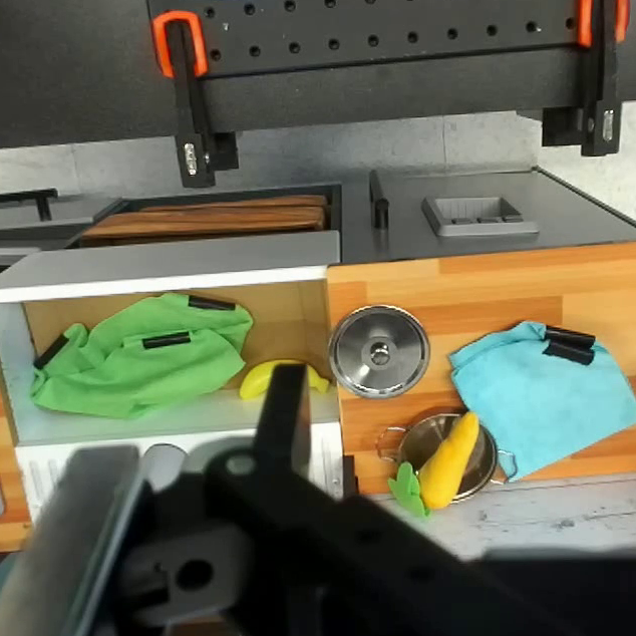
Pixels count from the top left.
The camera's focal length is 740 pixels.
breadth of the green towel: 116mm
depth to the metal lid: 737mm
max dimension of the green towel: 253mm
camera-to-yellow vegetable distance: 721mm
